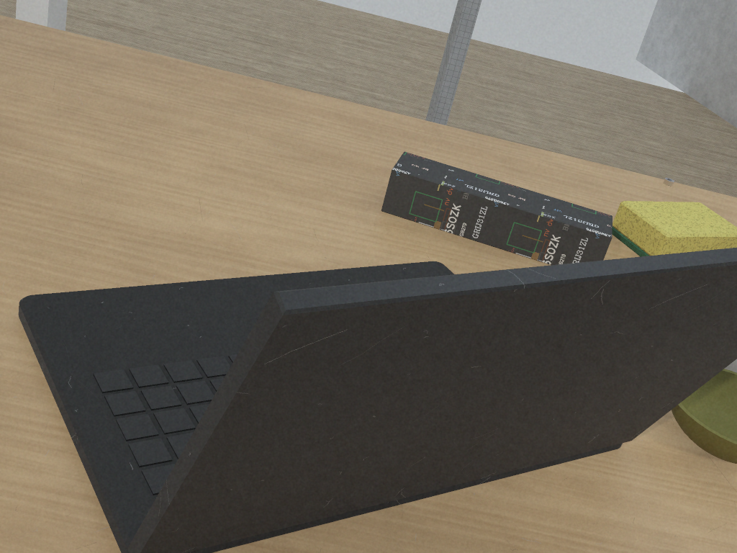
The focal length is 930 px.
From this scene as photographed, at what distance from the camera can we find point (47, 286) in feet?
1.846

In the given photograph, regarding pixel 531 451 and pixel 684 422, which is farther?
pixel 684 422

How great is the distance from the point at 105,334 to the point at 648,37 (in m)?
5.503

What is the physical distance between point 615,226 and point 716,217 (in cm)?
9.7

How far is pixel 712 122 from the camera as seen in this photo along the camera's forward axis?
4695 millimetres

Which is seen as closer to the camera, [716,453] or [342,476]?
[342,476]

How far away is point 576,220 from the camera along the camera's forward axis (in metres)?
0.746

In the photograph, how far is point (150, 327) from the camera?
529mm

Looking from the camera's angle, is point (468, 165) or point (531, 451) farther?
point (468, 165)

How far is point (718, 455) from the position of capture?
21.74 inches

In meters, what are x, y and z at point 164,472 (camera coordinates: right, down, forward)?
(-0.094, 0.090, 0.429)

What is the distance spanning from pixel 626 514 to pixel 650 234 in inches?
14.08

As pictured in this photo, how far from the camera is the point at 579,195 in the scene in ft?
2.993

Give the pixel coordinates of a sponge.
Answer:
(671, 227)

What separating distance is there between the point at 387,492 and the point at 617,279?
171 millimetres

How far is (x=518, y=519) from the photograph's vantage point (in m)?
0.477

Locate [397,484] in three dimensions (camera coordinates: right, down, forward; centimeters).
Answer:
(1.4, 9.8, 43.6)

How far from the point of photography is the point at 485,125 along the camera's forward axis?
3797 millimetres
